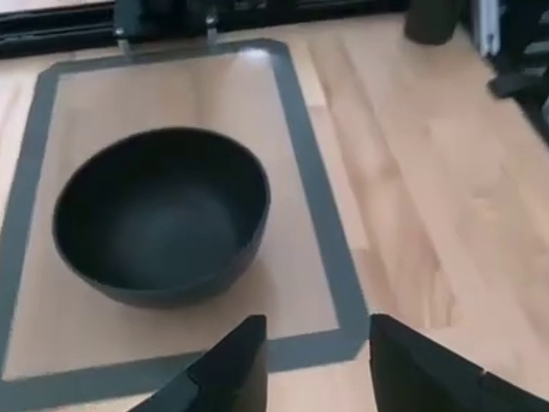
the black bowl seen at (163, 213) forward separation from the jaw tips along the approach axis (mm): 260
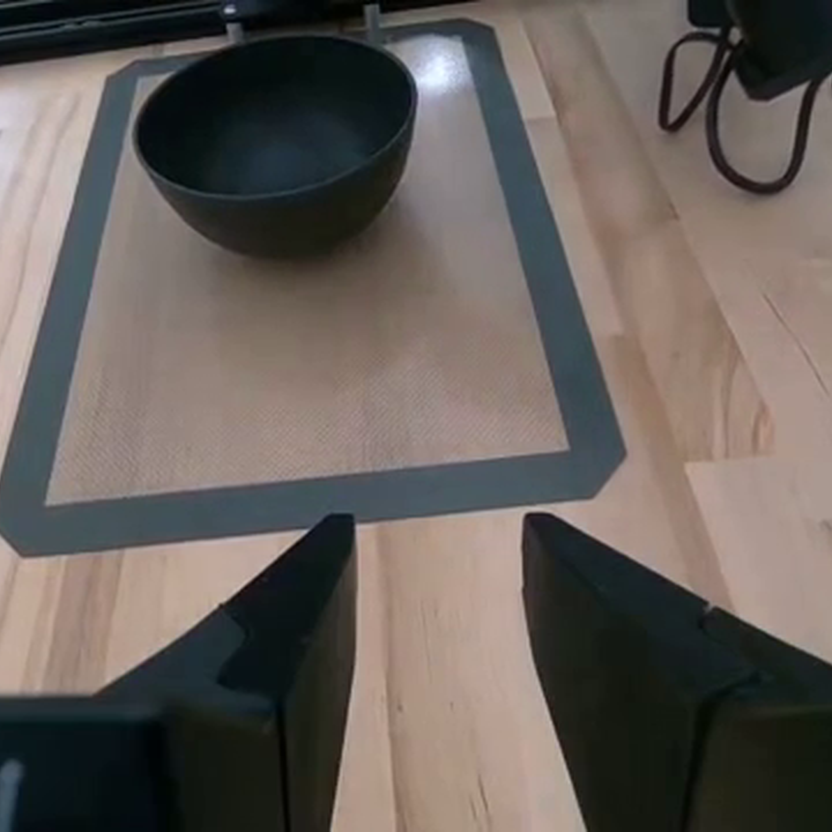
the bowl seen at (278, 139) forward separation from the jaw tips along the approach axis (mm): 388
